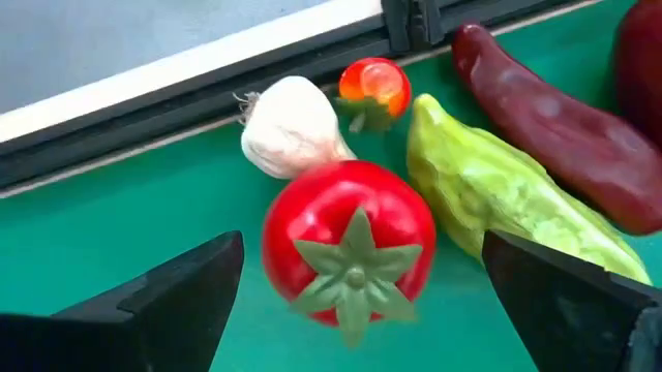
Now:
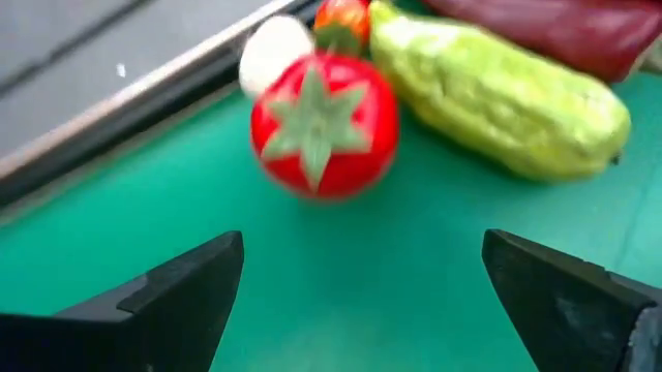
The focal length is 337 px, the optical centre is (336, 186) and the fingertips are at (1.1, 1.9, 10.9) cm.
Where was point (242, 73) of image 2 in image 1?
[247, 139]
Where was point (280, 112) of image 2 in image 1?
[313, 252]
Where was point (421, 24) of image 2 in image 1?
[469, 134]
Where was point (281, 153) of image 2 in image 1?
[313, 302]
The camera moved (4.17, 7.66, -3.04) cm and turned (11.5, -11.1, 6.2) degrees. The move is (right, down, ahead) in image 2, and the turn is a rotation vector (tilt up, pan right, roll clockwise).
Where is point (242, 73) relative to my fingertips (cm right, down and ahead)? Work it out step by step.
In image 1: (247, 139)
Lens distortion: small
Corrected for the turn = (247, 139) rotated by (-11.5, 11.1, -6.2) degrees = (314, 214)
Shift in y = 214 - 73 = 141 px
Pixels from centre = 214 - 186 = 28 px
Depth = (focal length * move down - pixels from centre * move ahead) / shift = (337 * 7.66 - 28 * (-3.04)) / 141 = (2581.42 - (-85.12)) / 141 = 2666.54 / 141 = 18.9 cm
Right of the camera = (x - centre x) * depth / focal length = (242 - 336) * 18.9 / 337 = -5.3 cm
Down from the camera = (y - centre y) * depth / focal length = (73 - 186) * 18.9 / 337 = -6.3 cm
Offset = (right, down, depth) - fingertips = (-5.3, -6.3, 18.9) - (1.1, 1.9, 10.9) = (-6.4, -8.2, 8.0) cm
Between the fingers? no
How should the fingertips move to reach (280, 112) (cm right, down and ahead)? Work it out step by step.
In image 1: (313, 252)
Lens distortion: small
Corrected for the turn = (313, 252) rotated by (-11.5, 11.1, -6.2) degrees = (391, 326)
Shift in y = 326 - 112 = 214 px
Pixels from centre = 326 - 186 = 140 px
Depth = (focal length * move down - pixels from centre * move ahead) / shift = (337 * 7.66 - 140 * (-3.04)) / 214 = (2581.42 - (-425.6)) / 214 = 3007.02 / 214 = 14.1 cm
Right of the camera = (x - centre x) * depth / focal length = (280 - 336) * 14.1 / 337 = -2.3 cm
Down from the camera = (y - centre y) * depth / focal length = (112 - 186) * 14.1 / 337 = -3.1 cm
Offset = (right, down, depth) - fingertips = (-2.3, -3.1, 14.1) - (1.1, 1.9, 10.9) = (-3.4, -5.0, 3.2) cm
Between the fingers? no
